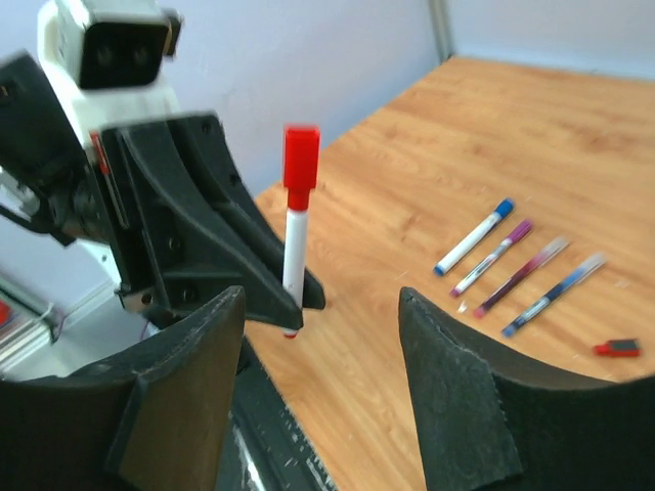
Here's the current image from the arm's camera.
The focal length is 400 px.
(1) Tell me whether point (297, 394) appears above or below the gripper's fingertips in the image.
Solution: below
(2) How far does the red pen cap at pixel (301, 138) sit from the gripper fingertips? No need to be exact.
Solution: 0.06 metres
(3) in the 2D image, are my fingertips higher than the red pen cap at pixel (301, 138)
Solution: no
